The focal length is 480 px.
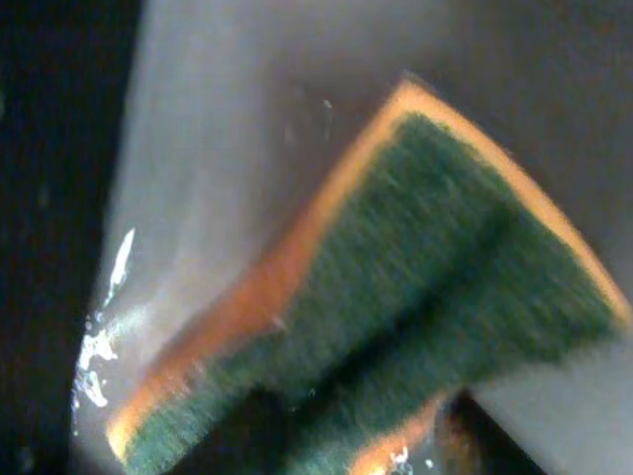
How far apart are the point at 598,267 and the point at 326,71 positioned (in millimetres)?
70

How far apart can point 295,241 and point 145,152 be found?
37 millimetres

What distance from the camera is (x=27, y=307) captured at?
0.328 feet

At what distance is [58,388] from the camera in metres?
0.116

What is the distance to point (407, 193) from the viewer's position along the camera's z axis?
9.7 cm

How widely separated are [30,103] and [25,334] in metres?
0.046

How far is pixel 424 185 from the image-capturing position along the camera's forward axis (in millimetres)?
96

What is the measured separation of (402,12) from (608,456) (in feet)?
0.365

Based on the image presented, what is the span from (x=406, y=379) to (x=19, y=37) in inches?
3.74

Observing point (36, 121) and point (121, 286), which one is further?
point (121, 286)

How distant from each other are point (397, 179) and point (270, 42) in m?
0.037

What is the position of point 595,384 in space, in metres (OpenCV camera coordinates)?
(0.064, 0.034, 0.104)

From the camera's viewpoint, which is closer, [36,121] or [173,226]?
[36,121]

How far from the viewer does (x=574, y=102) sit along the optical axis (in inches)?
3.57

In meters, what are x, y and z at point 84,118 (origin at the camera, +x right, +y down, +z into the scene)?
(-0.044, -0.023, 0.096)

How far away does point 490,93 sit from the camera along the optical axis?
0.092 meters

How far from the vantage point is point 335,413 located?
0.355 ft

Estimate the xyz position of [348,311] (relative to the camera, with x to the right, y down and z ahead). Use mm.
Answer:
(7, 16, 103)

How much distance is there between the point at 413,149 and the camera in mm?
95

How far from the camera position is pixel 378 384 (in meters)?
0.106
